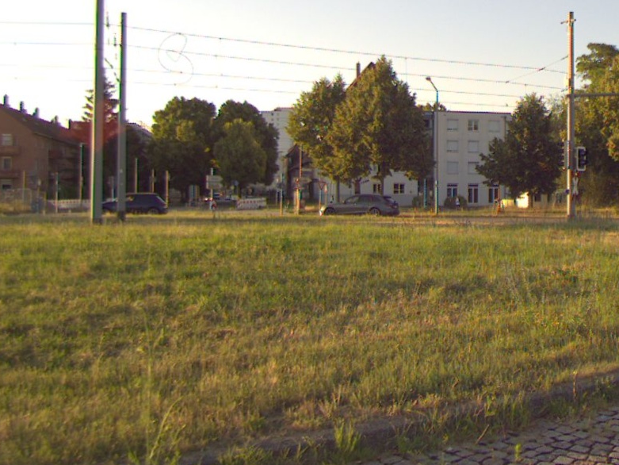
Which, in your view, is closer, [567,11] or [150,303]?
[150,303]

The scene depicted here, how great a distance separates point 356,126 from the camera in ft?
205

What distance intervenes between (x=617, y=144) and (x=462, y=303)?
154 ft

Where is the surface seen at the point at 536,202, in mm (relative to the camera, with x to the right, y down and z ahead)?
(19746, -2360, 66050)

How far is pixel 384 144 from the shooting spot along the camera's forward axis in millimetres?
61426

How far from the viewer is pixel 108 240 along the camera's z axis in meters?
14.5

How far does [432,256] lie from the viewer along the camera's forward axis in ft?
39.6

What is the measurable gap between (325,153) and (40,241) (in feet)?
197

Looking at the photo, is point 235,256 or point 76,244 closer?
point 235,256

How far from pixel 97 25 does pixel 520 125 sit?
46.2 metres

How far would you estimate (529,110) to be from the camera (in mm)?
65835

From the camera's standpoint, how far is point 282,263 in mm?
11535

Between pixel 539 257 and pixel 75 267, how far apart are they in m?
6.38

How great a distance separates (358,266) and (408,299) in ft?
8.63

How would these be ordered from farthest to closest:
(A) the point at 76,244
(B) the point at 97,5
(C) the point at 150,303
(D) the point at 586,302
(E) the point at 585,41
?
1. (E) the point at 585,41
2. (B) the point at 97,5
3. (A) the point at 76,244
4. (C) the point at 150,303
5. (D) the point at 586,302

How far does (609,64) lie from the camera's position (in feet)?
172

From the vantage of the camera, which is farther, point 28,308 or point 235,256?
point 235,256

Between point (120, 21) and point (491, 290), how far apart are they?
30291 millimetres

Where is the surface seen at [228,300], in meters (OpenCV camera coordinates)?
(-0.79, 0.66, 8.51)

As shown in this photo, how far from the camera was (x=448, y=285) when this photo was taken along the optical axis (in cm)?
925

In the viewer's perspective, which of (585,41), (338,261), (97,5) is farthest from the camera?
(585,41)

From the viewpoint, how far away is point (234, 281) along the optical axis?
31.6 ft

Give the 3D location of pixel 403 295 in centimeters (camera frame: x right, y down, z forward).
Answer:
(104, 67, 864)
